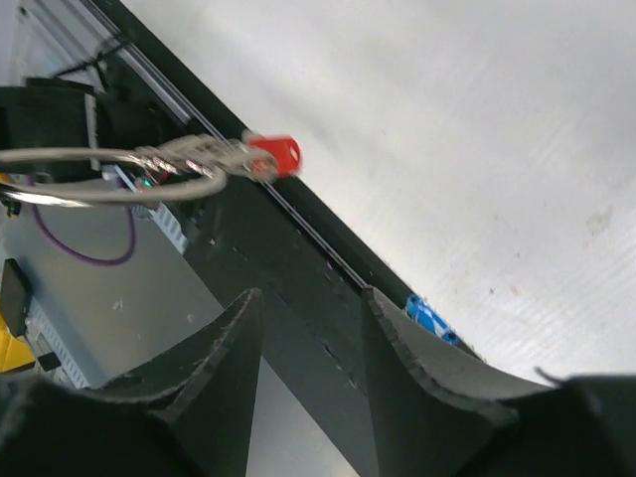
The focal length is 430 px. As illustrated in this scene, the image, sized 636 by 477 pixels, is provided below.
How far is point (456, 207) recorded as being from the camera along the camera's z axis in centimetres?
28.6

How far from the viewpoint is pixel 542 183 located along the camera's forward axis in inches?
10.07

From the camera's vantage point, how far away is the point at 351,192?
1.077ft

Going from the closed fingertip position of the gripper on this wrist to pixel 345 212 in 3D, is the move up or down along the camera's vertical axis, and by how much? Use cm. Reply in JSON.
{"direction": "up", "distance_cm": 3.9}

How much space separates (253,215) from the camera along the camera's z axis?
39.1 cm

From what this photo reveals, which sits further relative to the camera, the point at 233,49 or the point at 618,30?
the point at 233,49

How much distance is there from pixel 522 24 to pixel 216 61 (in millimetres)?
251

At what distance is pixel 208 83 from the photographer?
0.391 m

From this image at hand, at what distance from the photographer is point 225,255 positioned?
1.371ft

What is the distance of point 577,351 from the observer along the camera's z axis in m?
0.261

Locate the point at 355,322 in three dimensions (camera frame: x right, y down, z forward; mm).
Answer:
(30, 69, 350)

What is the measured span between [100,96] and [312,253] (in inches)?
12.01

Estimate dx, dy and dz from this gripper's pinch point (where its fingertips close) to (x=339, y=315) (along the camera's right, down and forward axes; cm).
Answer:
(2.0, 4.5, 20.8)

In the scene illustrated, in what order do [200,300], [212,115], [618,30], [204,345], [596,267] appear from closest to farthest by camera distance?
[204,345]
[618,30]
[596,267]
[212,115]
[200,300]

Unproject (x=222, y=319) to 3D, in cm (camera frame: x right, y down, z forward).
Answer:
(-2.4, 2.1, 10.8)

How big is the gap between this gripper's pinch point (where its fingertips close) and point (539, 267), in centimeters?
18.1

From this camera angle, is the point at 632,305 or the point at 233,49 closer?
the point at 632,305

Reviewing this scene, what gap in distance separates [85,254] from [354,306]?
404 mm

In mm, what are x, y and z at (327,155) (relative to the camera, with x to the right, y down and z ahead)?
(7, -64, 334)

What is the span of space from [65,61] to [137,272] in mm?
274

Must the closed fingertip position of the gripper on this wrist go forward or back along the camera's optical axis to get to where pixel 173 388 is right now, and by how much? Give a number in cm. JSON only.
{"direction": "back", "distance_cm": 8.4}

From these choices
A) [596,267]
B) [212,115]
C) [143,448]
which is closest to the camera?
[143,448]

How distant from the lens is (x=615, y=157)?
23.4cm

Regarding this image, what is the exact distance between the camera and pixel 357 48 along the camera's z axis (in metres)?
0.305

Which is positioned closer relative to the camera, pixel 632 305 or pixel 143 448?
pixel 143 448

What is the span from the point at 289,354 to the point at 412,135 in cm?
22.2

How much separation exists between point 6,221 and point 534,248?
0.770m
